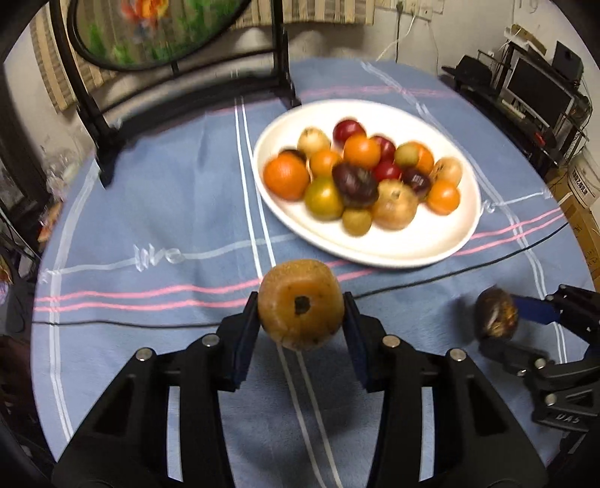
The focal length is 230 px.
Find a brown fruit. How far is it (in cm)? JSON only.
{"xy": [300, 302], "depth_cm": 10.2}
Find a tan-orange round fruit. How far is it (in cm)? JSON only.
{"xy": [286, 176], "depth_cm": 19.4}
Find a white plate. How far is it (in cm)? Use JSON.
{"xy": [432, 238], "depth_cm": 19.9}
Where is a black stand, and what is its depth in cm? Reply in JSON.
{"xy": [209, 92], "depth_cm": 30.6}
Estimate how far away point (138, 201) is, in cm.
24.3
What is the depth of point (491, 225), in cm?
20.7
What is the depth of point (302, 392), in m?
0.144
